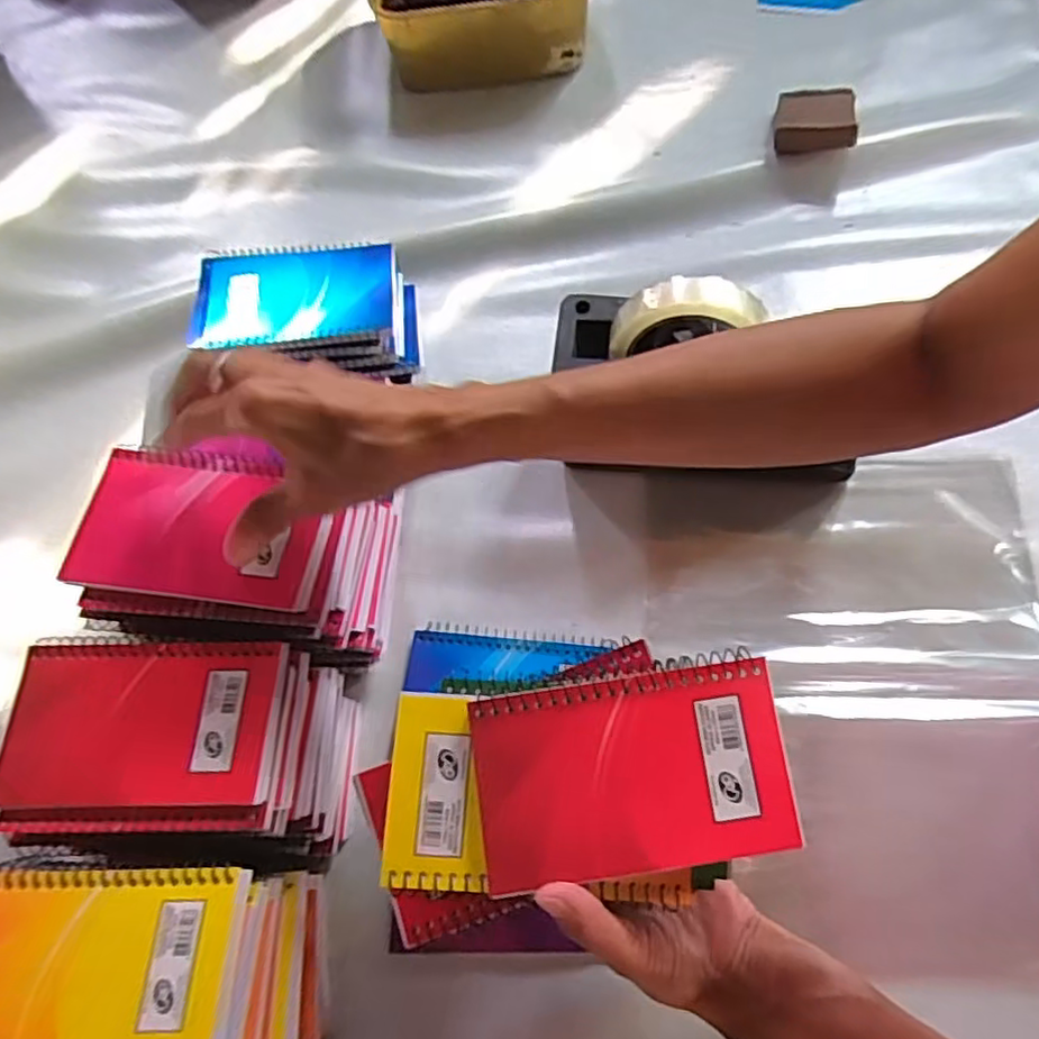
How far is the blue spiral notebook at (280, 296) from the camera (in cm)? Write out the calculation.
Opposite edges: (192, 311), (398, 296)
Real span ≈ 15.0 cm
Span in pixels = sqrt((398 - 192)^2 + (311 - 296)^2) = 207 px
Focal length ≈ 710 px
Distance = focal length * real span / span in pixels = 710 * 15.0 / 207 = 51.4 cm
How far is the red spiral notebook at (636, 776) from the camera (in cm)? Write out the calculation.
Opposite edges: (477, 797), (786, 751)
Real span ≈ 13.2 cm
Span in pixels = sqrt((786 - 477)^2 + (797 - 751)^2) = 312 px
Distance = focal length * real span / span in pixels = 710 * 13.2 / 312 = 30.0 cm
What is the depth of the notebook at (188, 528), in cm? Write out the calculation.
Opposite edges: (79, 521), (324, 551)
Real span ≈ 13.1 cm
Span in pixels = sqrt((324 - 79)^2 + (551 - 521)^2) = 247 px
Distance = focal length * real span / span in pixels = 710 * 13.1 / 247 = 37.7 cm
